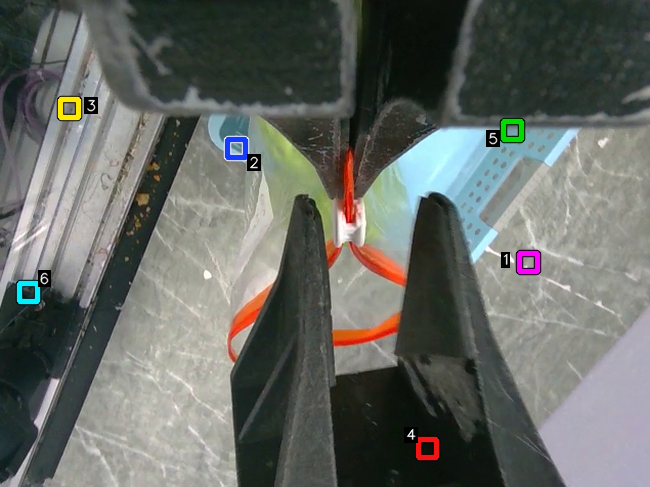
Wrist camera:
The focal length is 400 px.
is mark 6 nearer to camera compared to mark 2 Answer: Nope
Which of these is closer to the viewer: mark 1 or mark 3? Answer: mark 3
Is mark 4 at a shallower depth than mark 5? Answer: Yep
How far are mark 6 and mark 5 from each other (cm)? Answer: 55.5
